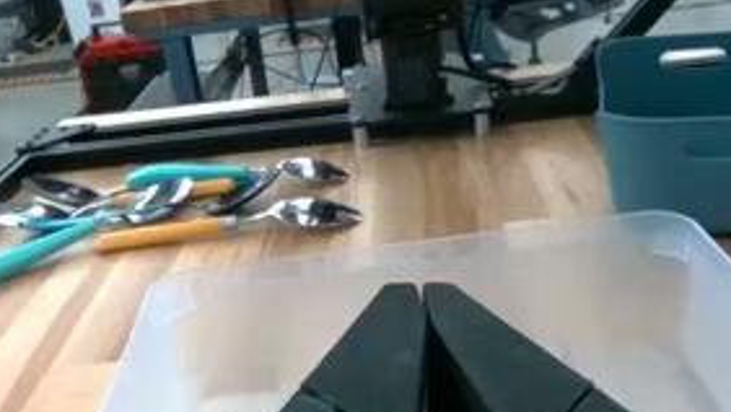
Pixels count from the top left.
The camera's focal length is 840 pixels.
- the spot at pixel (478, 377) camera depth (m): 0.079
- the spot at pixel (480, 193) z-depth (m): 0.616
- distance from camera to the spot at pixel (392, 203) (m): 0.621
